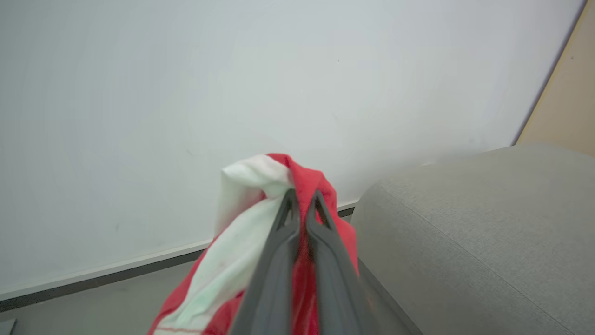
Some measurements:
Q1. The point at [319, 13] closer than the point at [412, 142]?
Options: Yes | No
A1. Yes

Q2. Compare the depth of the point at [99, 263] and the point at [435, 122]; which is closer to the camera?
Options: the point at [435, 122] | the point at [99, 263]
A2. the point at [99, 263]

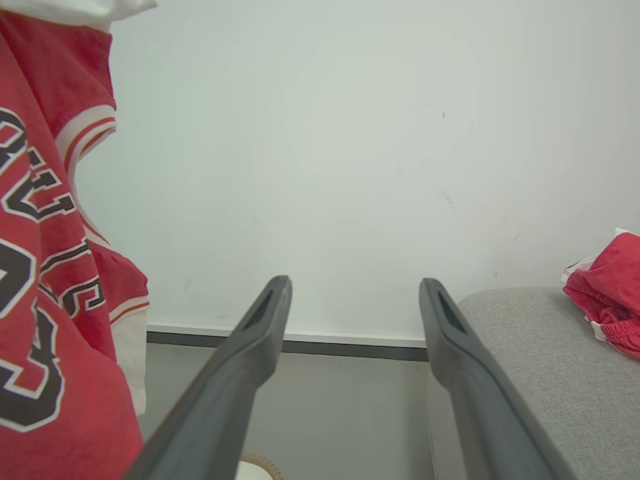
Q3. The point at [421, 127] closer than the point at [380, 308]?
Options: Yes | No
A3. Yes

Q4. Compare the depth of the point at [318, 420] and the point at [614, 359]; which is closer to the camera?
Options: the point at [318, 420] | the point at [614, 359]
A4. the point at [614, 359]

